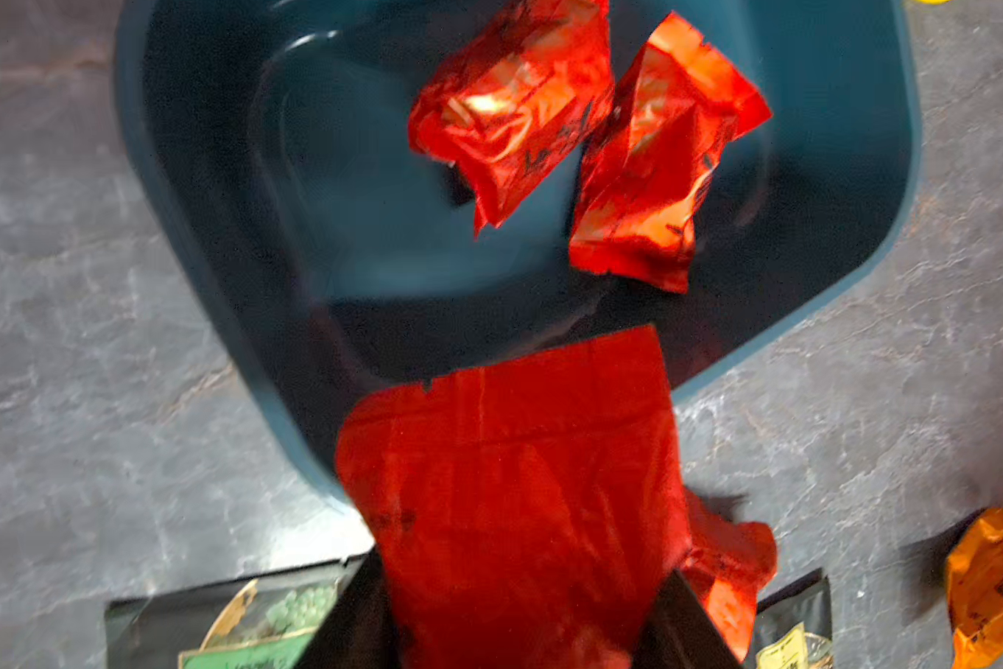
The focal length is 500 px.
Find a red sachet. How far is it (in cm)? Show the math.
Position in the image: (518, 95)
Edge pixels: (480, 34), (583, 138)
Size in the image = sqrt((583 - 480)^2 + (138 - 34)^2) = 146 px
Real size ≈ 4.8 cm
Distance = focal length * real size / size in the image = 500 * 4.8 / 146 = 16.4 cm
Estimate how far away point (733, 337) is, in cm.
17.6
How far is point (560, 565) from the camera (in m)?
0.066
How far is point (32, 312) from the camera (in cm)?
15.8
